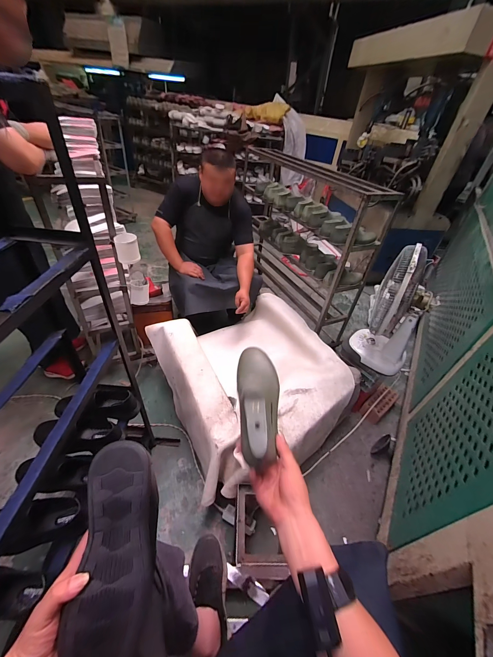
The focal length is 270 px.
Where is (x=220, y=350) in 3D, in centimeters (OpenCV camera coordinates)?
(-14.2, 12.1, 149.2)

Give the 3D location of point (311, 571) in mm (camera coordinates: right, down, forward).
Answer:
(81, 300, 331)

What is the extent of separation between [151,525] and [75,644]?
0.134m

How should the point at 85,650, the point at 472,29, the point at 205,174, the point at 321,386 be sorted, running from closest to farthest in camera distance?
the point at 85,650
the point at 321,386
the point at 205,174
the point at 472,29

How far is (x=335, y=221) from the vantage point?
1364 mm

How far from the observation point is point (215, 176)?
136.6 centimetres

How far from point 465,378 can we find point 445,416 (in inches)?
6.09

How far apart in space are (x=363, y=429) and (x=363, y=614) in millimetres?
1247

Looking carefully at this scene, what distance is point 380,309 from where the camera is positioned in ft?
3.896

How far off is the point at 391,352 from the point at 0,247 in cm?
151.4

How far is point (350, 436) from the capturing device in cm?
145.5

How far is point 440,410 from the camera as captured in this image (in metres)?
1.035

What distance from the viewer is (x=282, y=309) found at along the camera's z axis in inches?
64.20

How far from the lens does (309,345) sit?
1418 millimetres

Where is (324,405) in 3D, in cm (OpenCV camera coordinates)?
(34.1, 33.4, 116.9)

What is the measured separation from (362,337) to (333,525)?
886 mm

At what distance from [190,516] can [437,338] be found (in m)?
1.493

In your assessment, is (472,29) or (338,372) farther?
(472,29)

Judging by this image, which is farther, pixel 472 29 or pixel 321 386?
pixel 472 29

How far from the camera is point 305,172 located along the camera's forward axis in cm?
160.2

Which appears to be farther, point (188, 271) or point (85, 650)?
point (188, 271)

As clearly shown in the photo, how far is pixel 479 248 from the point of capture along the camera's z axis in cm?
145.5

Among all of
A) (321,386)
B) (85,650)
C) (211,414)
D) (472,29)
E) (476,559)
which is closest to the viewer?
(85,650)
